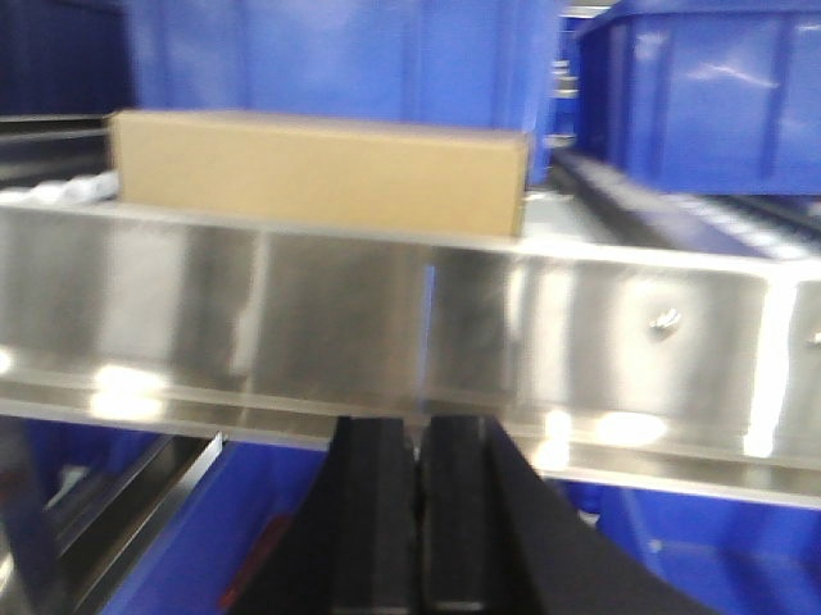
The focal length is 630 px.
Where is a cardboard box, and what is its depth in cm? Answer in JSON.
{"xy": [322, 171], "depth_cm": 32.7}
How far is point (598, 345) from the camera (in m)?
0.251
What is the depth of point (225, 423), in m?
0.271
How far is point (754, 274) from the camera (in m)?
0.239
